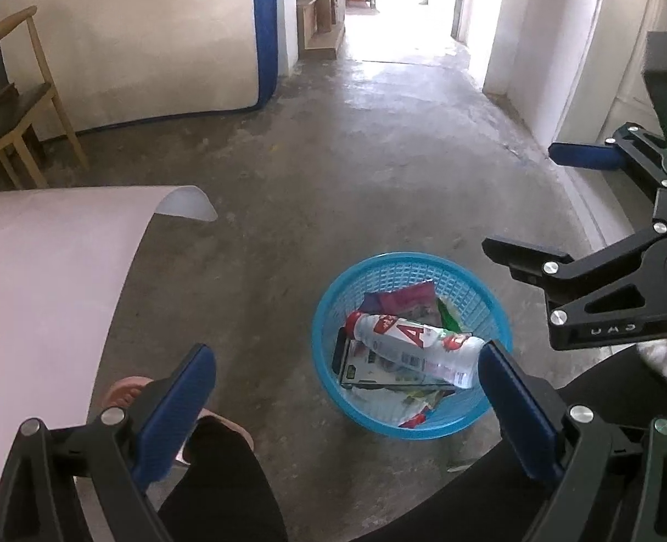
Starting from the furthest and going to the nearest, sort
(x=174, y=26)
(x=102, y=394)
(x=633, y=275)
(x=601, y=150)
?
(x=174, y=26)
(x=102, y=394)
(x=601, y=150)
(x=633, y=275)

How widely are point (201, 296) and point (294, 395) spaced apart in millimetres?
296

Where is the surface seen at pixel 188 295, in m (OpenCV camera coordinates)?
(-0.319, 0.056, 0.695)

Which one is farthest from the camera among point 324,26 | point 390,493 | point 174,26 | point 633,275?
point 324,26

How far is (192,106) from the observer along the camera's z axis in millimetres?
1112

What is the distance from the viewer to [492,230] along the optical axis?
77.4 centimetres

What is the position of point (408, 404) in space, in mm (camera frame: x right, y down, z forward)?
(102, 186, 435)

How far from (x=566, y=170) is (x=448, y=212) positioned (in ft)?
1.616

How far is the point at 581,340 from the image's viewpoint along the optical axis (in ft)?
0.352

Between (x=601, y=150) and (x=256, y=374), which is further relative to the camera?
(x=256, y=374)

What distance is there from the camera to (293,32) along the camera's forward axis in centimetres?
125.4

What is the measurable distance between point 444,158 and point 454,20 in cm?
159.2

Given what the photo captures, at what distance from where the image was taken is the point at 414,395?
1.440 ft

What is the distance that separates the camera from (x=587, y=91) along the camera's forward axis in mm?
727

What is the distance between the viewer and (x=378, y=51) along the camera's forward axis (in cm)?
154.1

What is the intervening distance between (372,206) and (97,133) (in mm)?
1315

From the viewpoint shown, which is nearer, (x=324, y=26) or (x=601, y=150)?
(x=601, y=150)

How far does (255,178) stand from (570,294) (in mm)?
894

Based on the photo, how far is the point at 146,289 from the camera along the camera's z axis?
704 mm

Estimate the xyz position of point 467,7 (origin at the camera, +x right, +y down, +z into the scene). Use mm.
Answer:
(839, -1661, 1529)

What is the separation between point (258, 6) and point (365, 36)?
1148 mm

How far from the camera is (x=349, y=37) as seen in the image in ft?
5.584
